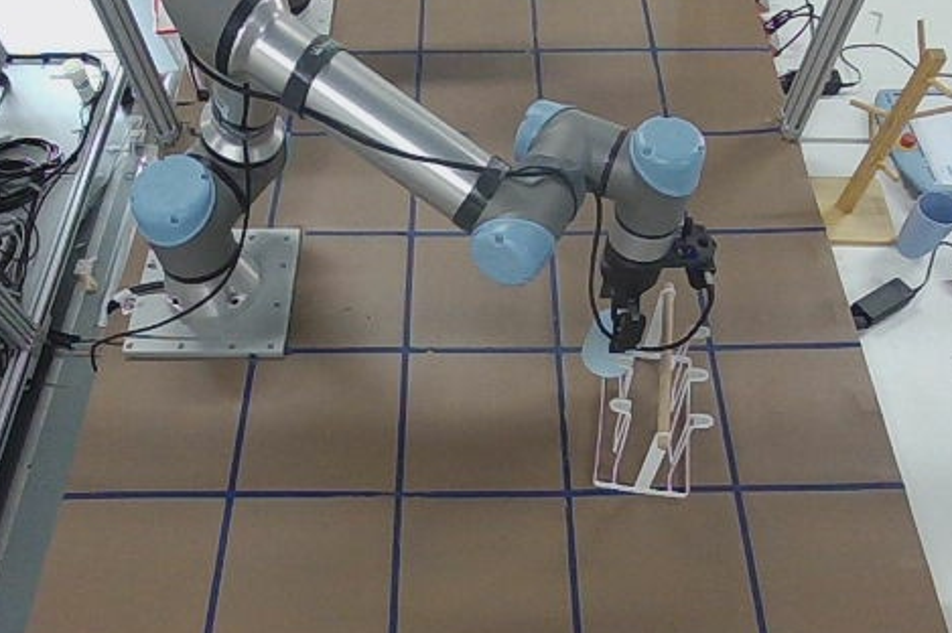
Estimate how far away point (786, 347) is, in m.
1.175
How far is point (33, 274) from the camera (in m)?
2.070
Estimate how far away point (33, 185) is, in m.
2.202
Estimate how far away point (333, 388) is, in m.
1.148
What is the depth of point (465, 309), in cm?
121.9
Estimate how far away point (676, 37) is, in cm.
155.7
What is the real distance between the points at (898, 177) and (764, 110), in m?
0.288
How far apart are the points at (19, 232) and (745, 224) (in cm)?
195.4
